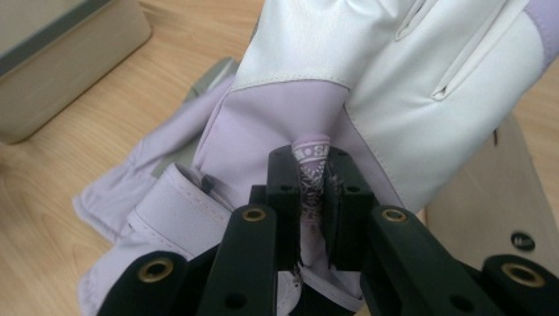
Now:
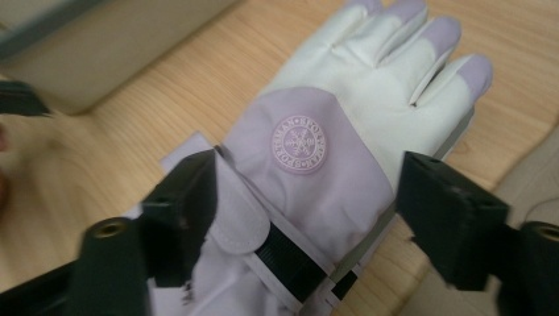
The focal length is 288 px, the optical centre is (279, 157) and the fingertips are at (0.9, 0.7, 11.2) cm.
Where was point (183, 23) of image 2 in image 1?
[97, 64]
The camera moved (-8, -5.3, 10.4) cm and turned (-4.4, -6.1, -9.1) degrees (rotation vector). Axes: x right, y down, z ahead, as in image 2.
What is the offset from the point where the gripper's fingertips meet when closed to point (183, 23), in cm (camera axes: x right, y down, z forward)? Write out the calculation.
Same point in image 1: (97, 64)
Lens distortion: small
Corrected for the turn = (97, 64) rotated by (4.4, 6.1, 9.1) degrees = (150, 20)
Shift in x = 150 - 183 = -33 px
Pixels from centre = 150 - 279 = -129 px
Depth = (focal length · move right - pixels from centre · move ahead) / shift = (288 · (-8) - (-129) · 10.4) / (-33) = (-2304 - (-1341.6)) / (-33) = -962.4 / (-33) = 29.2 cm
Right of the camera ≈ -9.7 cm
Down from the camera ≈ -13.8 cm
Offset = (right, down, depth) - fingertips = (-9.7, -13.8, 29.2) - (0.9, 0.7, 11.2) = (-10.6, -14.5, 18.0) cm
Between the fingers? no
